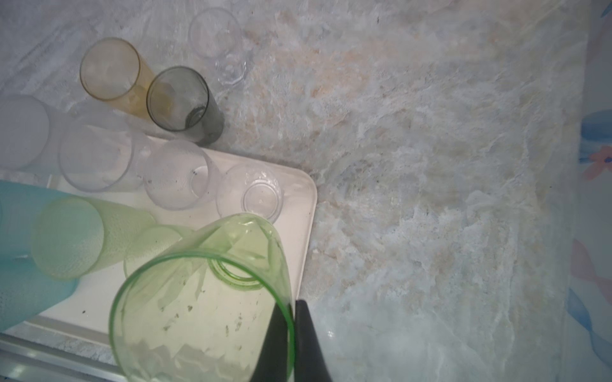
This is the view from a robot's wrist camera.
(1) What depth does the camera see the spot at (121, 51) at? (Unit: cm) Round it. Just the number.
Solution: 26
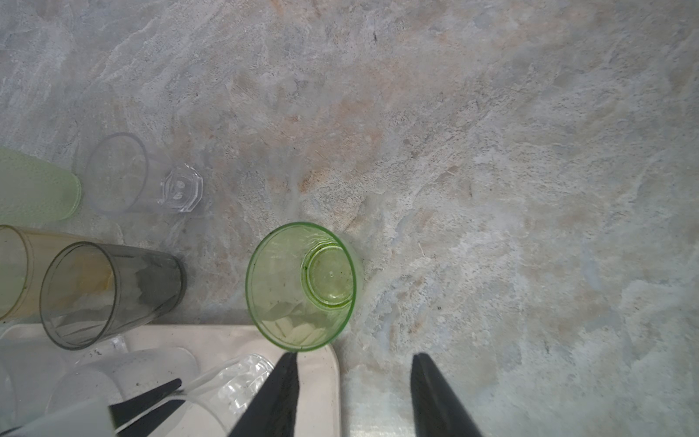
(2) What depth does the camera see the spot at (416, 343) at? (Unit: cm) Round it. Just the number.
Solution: 24
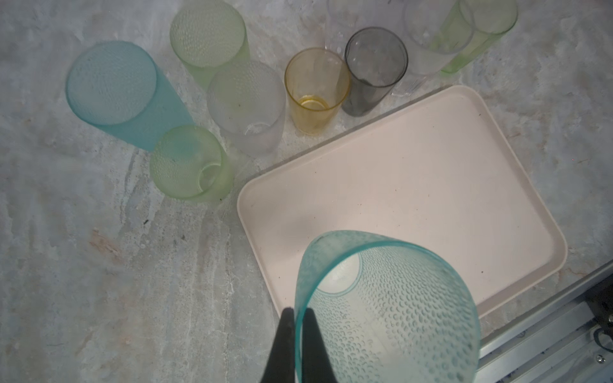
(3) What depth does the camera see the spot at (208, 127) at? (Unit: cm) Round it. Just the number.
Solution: 31
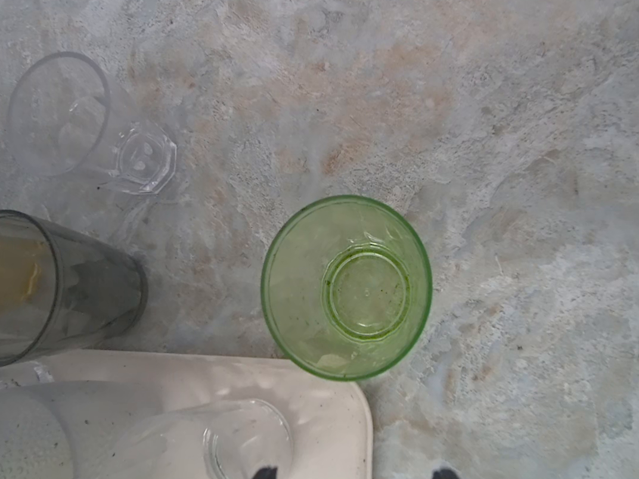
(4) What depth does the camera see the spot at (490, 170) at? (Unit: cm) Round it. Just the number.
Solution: 24
